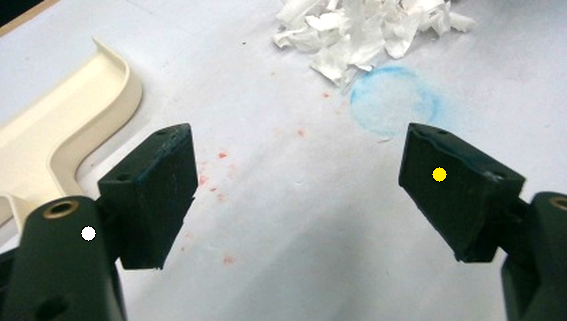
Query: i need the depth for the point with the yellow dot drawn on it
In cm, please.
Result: It's 8.4cm away.
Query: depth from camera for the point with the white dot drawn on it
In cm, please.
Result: It's 6.2cm away.
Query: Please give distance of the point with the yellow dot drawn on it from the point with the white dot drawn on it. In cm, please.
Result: approx 9.1cm
